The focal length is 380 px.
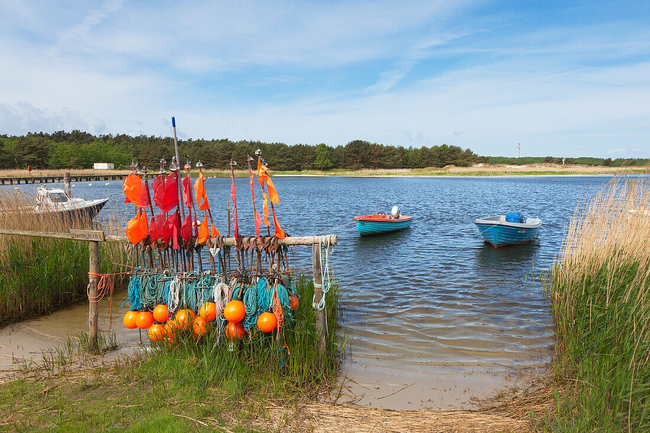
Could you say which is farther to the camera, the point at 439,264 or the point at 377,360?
the point at 439,264

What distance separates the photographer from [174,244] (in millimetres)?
4645

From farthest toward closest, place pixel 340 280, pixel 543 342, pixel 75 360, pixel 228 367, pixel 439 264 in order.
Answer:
pixel 439 264
pixel 340 280
pixel 543 342
pixel 75 360
pixel 228 367

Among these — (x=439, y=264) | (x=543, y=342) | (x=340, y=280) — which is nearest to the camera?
(x=543, y=342)

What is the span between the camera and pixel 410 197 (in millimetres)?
40750

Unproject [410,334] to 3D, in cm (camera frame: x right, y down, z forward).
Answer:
(154, 212, 687)

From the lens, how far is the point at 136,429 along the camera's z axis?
10.6 feet

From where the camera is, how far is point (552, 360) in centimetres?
545

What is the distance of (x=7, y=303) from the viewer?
21.4 ft

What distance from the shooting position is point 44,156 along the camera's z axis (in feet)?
246

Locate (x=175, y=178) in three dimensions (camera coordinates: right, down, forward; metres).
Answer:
(-1.79, -0.45, 4.58)

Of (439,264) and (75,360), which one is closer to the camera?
(75,360)

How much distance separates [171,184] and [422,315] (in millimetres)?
5566

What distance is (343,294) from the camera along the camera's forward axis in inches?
362

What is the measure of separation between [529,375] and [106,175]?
233ft

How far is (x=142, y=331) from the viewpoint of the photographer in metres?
6.54

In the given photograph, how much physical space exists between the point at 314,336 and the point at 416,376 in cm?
170

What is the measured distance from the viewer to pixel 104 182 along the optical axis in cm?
6606

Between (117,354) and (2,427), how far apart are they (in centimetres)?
202

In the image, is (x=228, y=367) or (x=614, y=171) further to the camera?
(x=614, y=171)

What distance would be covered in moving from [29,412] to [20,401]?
286mm

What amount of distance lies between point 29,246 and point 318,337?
6156 mm

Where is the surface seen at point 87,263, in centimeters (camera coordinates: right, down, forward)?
(-494, 98, 793)
